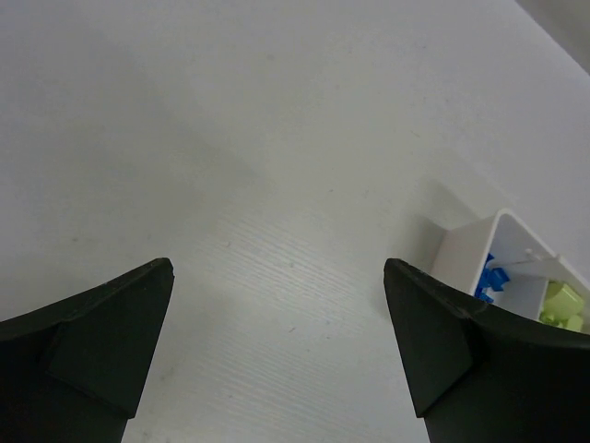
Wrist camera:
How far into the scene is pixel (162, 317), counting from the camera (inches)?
Roughly 5.5 inches from the viewpoint.
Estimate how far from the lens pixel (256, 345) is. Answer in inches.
Roughly 9.5 inches.
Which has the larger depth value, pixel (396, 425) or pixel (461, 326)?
I'd go with pixel (396, 425).
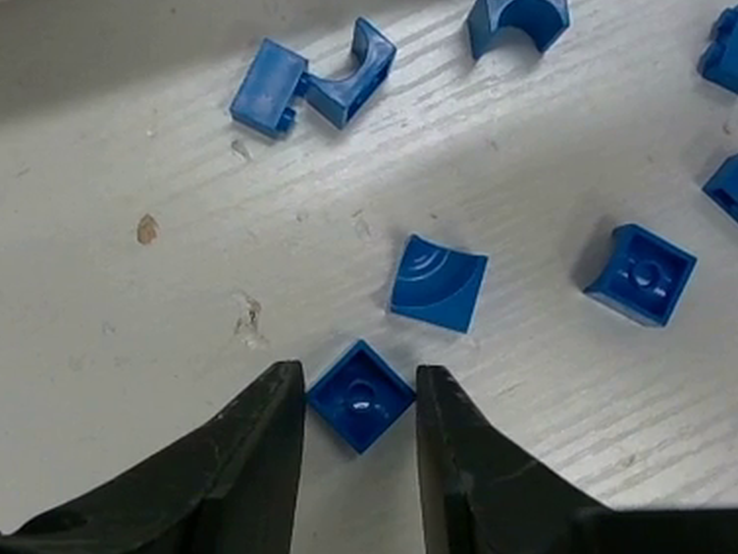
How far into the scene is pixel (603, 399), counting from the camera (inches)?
Roughly 6.2 inches from the viewpoint.
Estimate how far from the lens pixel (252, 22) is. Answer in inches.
Roughly 6.2 inches.
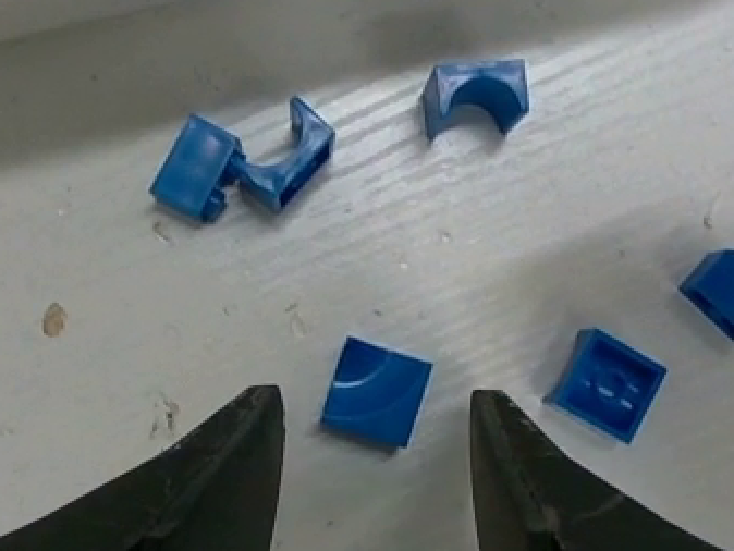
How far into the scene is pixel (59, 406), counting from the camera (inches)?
Roughly 6.0 inches from the viewpoint.
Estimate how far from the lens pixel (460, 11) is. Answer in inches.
Roughly 6.4 inches.
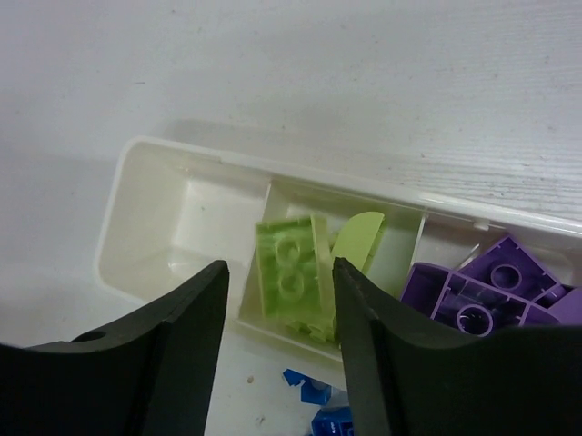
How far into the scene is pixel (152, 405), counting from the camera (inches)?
Roughly 2.8 inches from the viewpoint.
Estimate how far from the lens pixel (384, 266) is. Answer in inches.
Roughly 8.6 inches.
